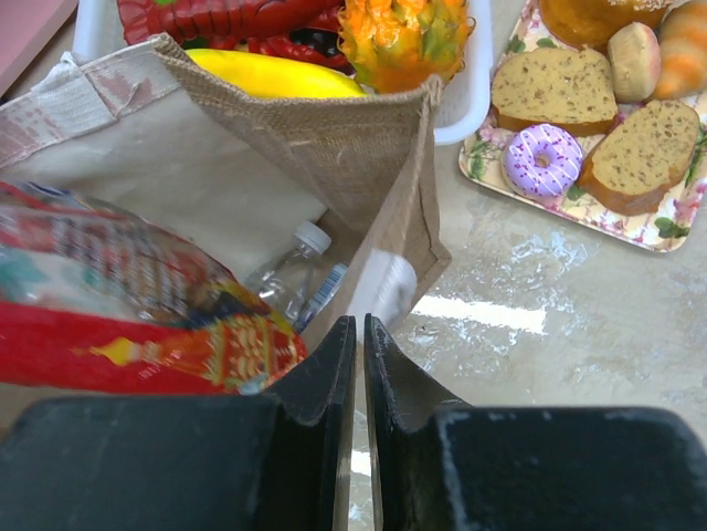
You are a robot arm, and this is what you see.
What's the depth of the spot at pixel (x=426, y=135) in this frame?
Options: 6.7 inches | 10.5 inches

6.7 inches

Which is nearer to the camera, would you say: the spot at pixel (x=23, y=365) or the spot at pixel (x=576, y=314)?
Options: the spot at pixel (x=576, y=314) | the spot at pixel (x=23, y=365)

the spot at pixel (x=23, y=365)

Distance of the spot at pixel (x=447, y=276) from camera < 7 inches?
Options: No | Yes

No

